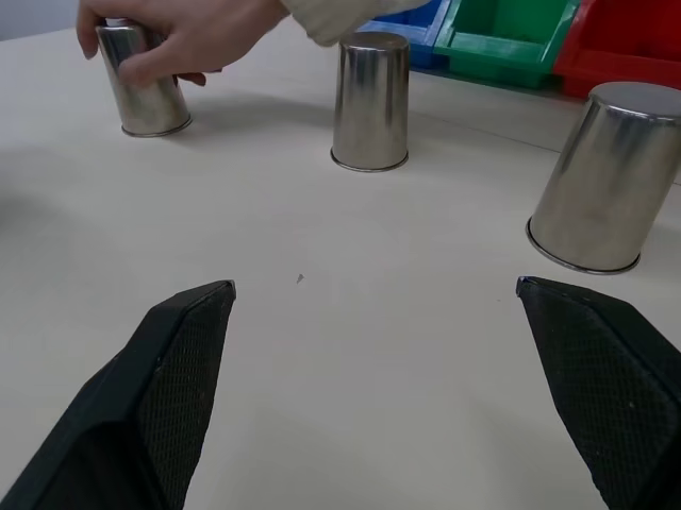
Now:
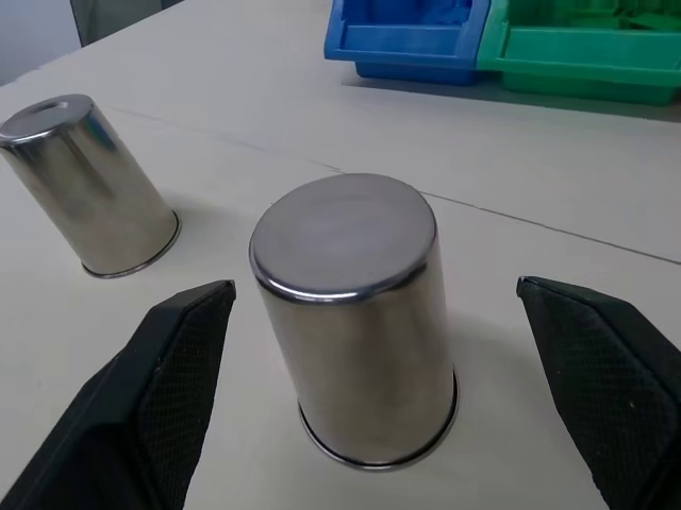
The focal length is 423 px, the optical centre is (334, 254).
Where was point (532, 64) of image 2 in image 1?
[465, 52]
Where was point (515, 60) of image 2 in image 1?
[456, 49]
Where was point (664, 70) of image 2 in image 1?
[535, 63]
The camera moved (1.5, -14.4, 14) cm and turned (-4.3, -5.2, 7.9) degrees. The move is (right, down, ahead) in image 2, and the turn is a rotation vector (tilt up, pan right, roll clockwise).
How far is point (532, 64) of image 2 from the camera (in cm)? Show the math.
Same point in image 1: (465, 52)
Lens distortion: small
Without the rotation = (465, 52) rotated by (4.3, 5.2, -7.9) degrees = (481, -16)
Shift in y = -16 - 64 = -80 px
Pixels from centre = -16 - 254 = -270 px
Depth = (focal length * move down - pixels from centre * move ahead) / shift = (423 * (-14.4) - (-270) * 14) / (-80) = (-6091.2 - (-3780)) / (-80) = -2311.2 / (-80) = 28.9 cm
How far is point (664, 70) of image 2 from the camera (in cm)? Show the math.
Same point in image 1: (535, 63)
Lens distortion: small
Without the rotation = (535, 63) rotated by (4.3, 5.2, -7.9) degrees = (560, -18)
Shift in x = 560 - 664 = -104 px
Pixels from centre = 560 - 334 = 226 px
Depth = (focal length * move right - pixels from centre * move ahead) / shift = (423 * 1.5 - 226 * 14) / (-104) = (634.5 - 3164) / (-104) = -2529.5 / (-104) = 24.3 cm
